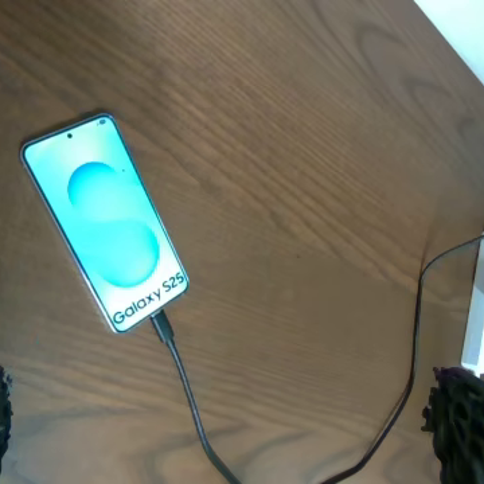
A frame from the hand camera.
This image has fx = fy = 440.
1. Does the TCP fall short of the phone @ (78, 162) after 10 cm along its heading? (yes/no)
yes
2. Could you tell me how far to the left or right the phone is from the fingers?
left 9.2 cm
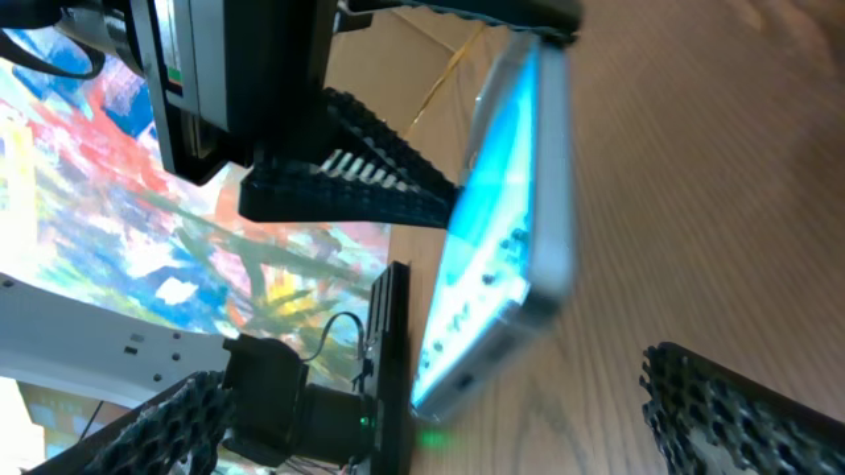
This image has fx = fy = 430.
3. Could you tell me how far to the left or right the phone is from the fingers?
right 1.5 cm
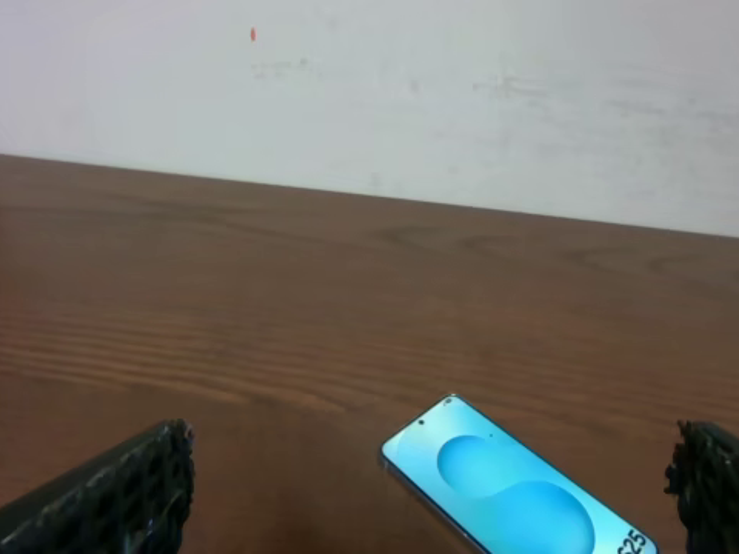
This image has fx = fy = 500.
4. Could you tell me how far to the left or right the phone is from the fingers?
right 4.8 cm
